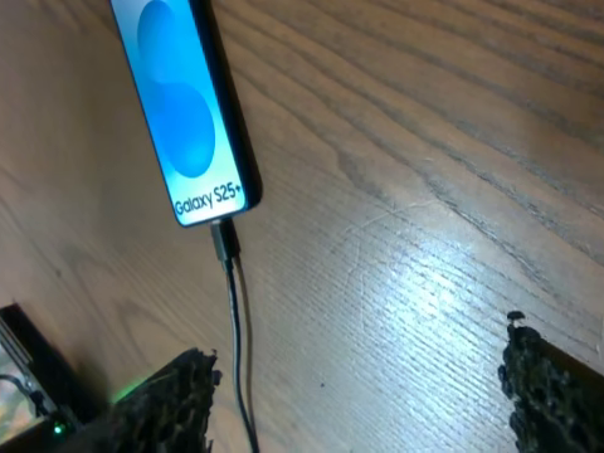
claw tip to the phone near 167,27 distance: 217 mm
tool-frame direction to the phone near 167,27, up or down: up
